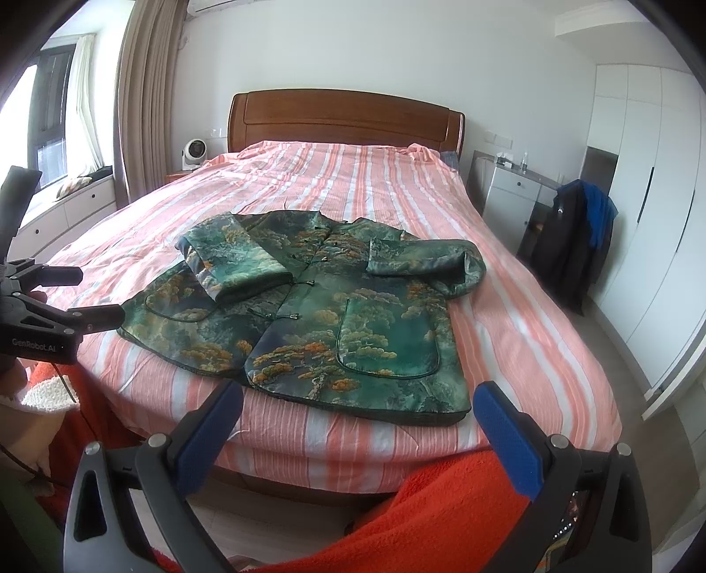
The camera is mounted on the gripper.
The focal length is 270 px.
the surface at [517, 142]–the surface at [317, 333] distance (metres):
2.50
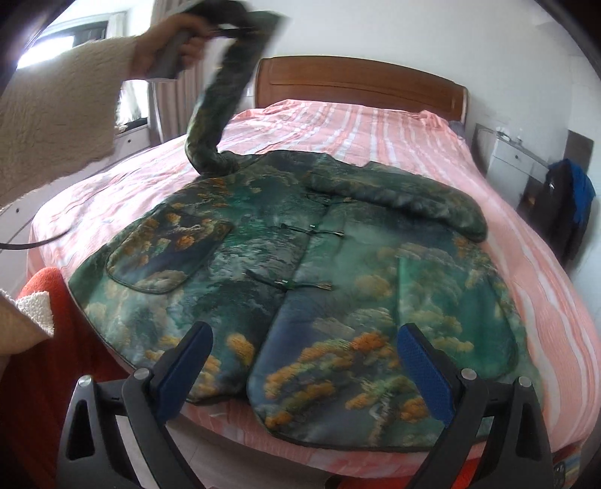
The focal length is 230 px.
the surface at [219, 165]–the surface at [376, 322] distance (metres):
0.40
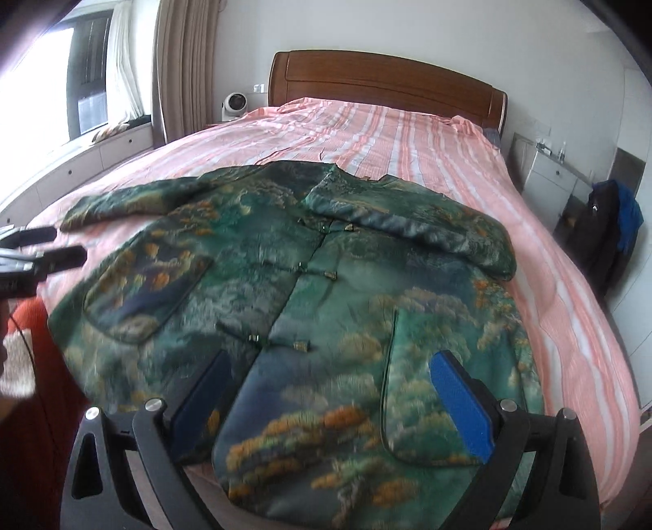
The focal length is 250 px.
the surface at [323, 414]–the surface at [309, 469] distance (metres):
0.04
